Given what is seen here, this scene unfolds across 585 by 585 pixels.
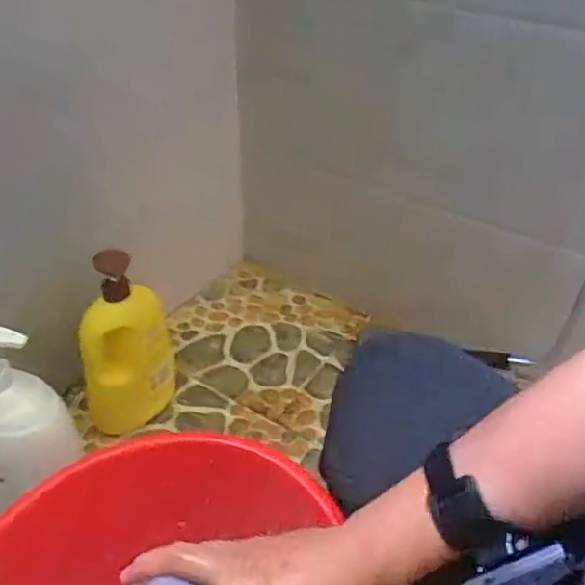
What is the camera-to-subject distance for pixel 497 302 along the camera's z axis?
90.1cm

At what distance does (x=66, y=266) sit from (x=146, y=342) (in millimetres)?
363

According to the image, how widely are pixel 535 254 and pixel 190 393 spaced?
59.2 centimetres

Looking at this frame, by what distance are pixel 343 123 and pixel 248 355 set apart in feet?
1.489

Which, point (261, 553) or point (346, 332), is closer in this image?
point (261, 553)

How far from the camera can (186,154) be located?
1013 mm

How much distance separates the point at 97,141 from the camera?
0.961 metres

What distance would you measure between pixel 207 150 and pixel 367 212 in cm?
34.5

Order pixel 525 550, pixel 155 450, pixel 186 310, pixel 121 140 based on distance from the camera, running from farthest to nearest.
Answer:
pixel 186 310
pixel 121 140
pixel 155 450
pixel 525 550

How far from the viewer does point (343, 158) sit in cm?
104.6

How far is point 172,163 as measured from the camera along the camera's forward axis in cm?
102.2

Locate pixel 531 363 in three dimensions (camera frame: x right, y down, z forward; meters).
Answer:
(0.393, 0.118, 0.943)

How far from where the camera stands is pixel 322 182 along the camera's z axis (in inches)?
43.41

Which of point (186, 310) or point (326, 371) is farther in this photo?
point (186, 310)

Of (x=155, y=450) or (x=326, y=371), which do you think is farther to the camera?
(x=326, y=371)

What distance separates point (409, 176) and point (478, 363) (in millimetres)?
352

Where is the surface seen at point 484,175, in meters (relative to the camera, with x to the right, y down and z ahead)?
(0.322, -0.195, 0.945)

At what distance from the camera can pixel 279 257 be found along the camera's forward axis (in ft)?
4.177

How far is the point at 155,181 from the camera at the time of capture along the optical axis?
3.484 feet

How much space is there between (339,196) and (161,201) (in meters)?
0.335

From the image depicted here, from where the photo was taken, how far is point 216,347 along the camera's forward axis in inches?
43.93

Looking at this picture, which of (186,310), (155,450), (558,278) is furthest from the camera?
(186,310)

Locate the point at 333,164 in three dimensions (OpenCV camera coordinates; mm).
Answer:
(76, -235, 1057)
